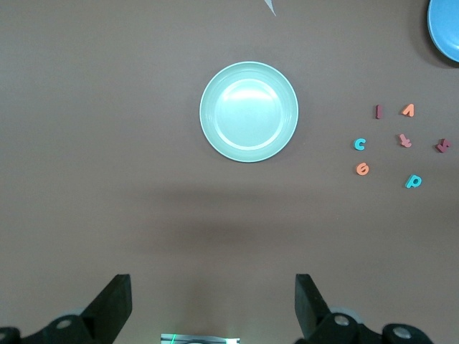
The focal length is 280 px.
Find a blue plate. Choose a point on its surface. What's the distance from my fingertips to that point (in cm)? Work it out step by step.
Where the fingertips would meet: pixel (214, 280), depth ≈ 16.4 cm
Blue plate: pixel (249, 103), depth ≈ 56.7 cm
Forward = object depth - fingertip depth = 56.7 - 16.4 = 40.3 cm
Right of the fingertips ≈ 4.6 cm
Down from the fingertips ≈ -20.8 cm
Total distance = √(forward² + right² + down²) = √(40.3² + 4.6² + (-20.8)²) = 45.6 cm
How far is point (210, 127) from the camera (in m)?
0.566
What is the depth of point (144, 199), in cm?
61.5
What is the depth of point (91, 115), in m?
0.581
